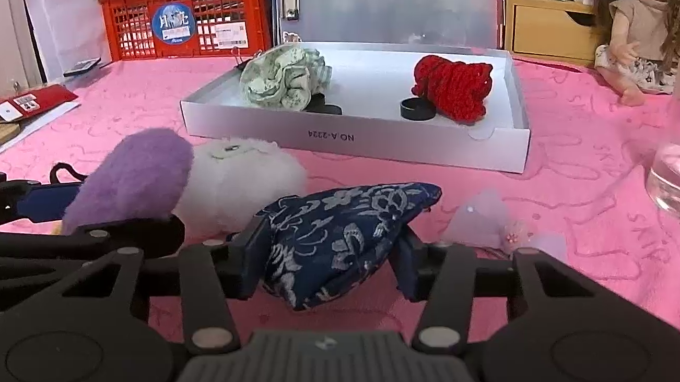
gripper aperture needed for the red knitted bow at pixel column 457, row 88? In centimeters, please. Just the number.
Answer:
4.9
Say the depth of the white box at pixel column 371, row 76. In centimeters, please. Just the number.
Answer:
45.7
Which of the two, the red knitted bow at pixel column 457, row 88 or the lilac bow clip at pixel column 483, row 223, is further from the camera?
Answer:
red knitted bow
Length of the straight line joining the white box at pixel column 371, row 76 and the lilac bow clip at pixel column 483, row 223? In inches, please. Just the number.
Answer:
11.3
